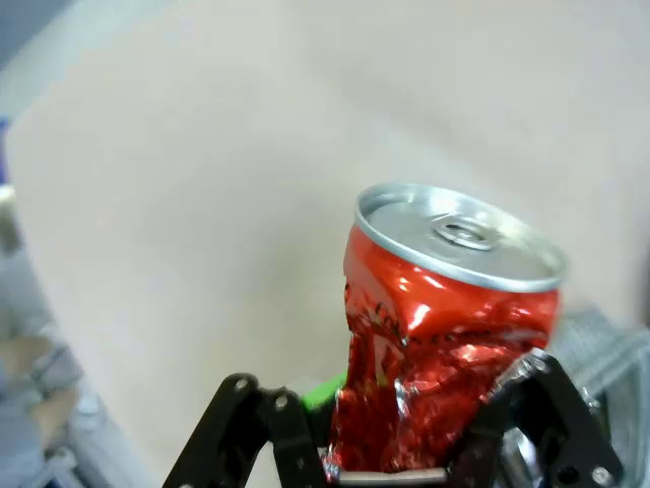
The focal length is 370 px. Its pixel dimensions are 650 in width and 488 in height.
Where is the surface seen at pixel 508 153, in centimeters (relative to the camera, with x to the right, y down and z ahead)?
(12.4, -6.5, 22.3)

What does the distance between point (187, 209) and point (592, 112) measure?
12.13 inches

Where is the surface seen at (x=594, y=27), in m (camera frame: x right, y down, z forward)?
(0.225, -0.185, 0.205)

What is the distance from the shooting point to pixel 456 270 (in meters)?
0.09

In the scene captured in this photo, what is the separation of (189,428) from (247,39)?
0.951ft

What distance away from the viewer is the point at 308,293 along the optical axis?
23.8 cm

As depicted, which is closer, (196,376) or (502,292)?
(502,292)

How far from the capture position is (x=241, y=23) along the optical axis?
214mm

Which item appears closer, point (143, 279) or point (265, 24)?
point (265, 24)

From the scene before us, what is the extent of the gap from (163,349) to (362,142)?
0.656 ft

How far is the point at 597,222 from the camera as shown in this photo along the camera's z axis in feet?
0.75

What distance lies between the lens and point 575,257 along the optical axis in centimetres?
23.3

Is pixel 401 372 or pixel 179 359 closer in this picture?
pixel 401 372

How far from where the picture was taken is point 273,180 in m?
0.23

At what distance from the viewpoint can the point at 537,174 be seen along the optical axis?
0.737 feet

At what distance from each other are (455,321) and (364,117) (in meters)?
0.17

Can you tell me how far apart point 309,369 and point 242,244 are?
97 millimetres

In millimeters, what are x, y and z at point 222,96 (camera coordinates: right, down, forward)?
(-67, -101, 221)

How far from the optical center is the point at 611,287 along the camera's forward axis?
236 mm

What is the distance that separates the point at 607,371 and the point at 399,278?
183 mm

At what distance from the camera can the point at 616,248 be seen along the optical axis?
0.758 ft
